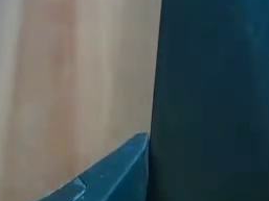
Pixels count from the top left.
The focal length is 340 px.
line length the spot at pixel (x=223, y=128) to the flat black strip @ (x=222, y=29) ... 4 cm
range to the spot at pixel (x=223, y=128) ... 9 cm
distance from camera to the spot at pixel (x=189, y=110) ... 10 cm
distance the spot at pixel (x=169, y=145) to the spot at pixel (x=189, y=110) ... 1 cm
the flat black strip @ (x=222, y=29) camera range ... 11 cm
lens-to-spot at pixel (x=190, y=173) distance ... 9 cm
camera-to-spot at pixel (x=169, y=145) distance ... 9 cm
